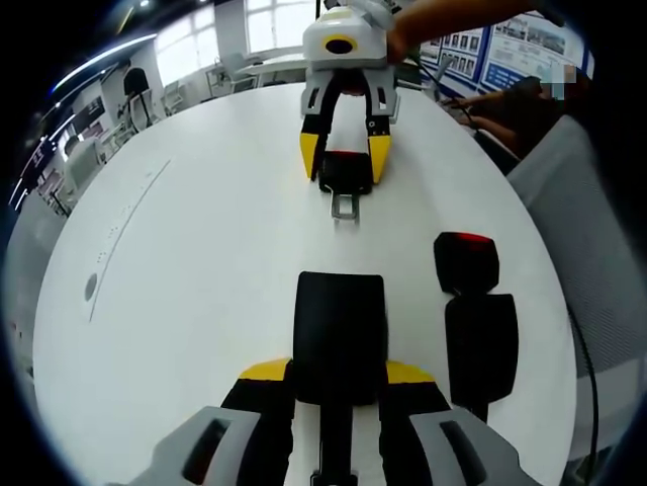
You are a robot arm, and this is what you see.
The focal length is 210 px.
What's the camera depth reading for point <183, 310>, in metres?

0.140 m

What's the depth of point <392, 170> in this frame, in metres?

0.223 m

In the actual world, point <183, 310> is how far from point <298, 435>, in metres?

0.128 m

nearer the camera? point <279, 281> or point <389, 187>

point <279, 281>

